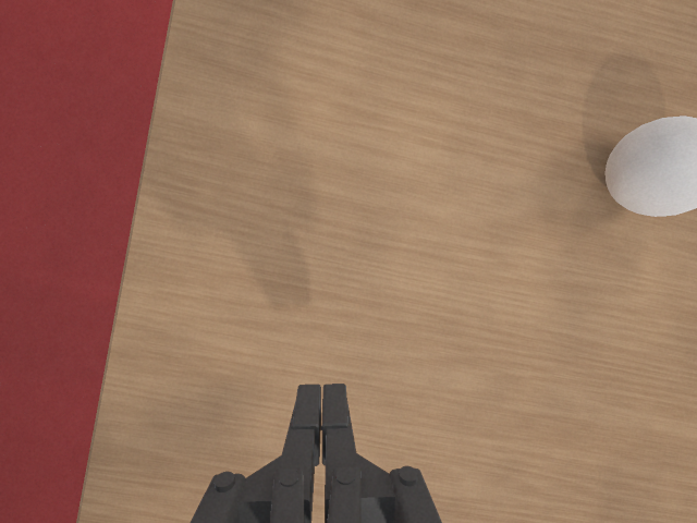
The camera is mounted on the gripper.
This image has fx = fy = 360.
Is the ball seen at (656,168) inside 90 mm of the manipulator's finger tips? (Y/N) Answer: N.
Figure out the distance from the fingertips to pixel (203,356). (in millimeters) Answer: 64 mm from the fingertips.
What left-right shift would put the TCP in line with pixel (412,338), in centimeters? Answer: That's 4.0 cm to the right.
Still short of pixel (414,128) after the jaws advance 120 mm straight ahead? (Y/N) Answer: N.
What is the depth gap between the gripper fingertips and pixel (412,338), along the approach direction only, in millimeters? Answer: That'd be 39 mm.
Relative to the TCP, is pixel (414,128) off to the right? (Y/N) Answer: Y.
